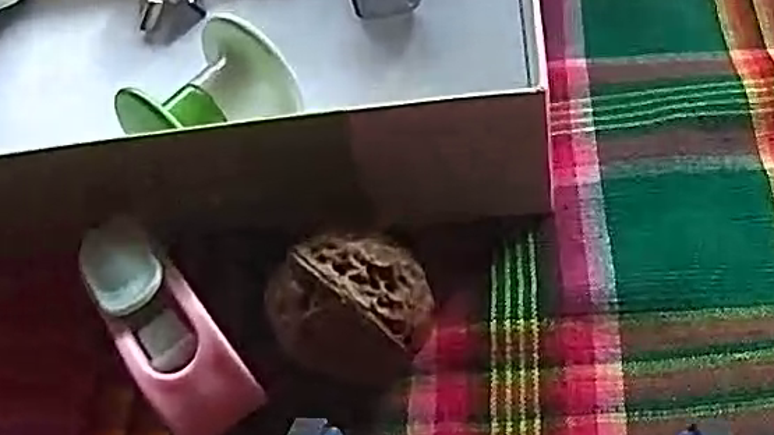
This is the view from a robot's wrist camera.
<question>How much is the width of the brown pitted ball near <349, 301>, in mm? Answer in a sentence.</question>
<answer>In reality, the brown pitted ball near <349, 301> is 30 mm wide.</answer>
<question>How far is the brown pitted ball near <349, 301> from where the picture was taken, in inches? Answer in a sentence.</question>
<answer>In this image, the depth of the brown pitted ball near <349, 301> is roughly 5.7 in.</answer>
